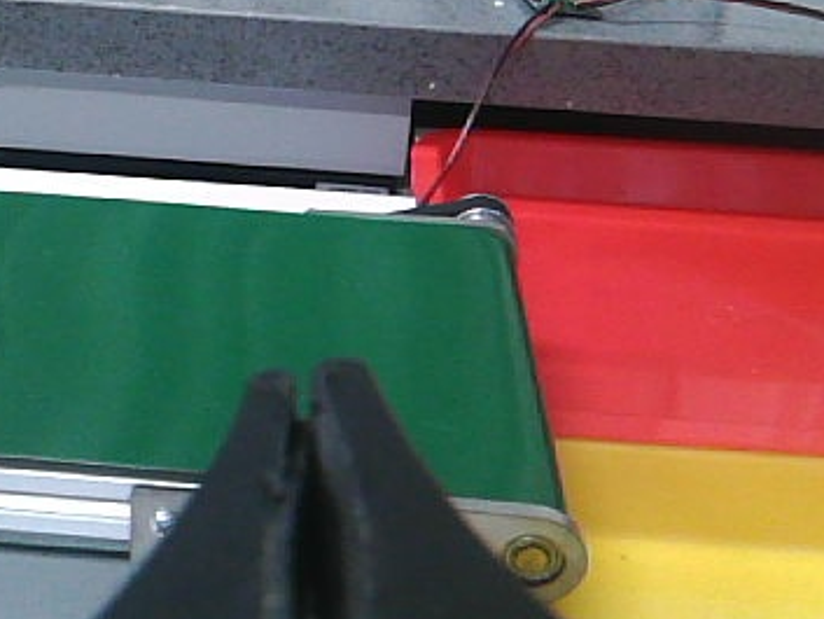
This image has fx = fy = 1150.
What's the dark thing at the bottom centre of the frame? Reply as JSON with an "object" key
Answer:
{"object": "gripper fingers"}
In the wrist image, what vertical offset does the yellow tray near (818, 568) have from the end effector's pointing axis in inches? Round it.
Answer:
Down by 7 inches
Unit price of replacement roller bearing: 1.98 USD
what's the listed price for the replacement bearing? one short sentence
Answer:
The replacement roller bearing costs 1.98 USD.
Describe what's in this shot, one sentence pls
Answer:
A black two-fingered gripper is over the end of a green conveyor belt, with red and yellow plastic surfaces beside it and a thin wire running up to a grey speckled ledge.
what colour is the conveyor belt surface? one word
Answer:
Green
Tell me the sideways offset of the yellow tray near (818, 568) relative to the end effector. Answer in inches. Round it.
Answer:
Right by 6 inches
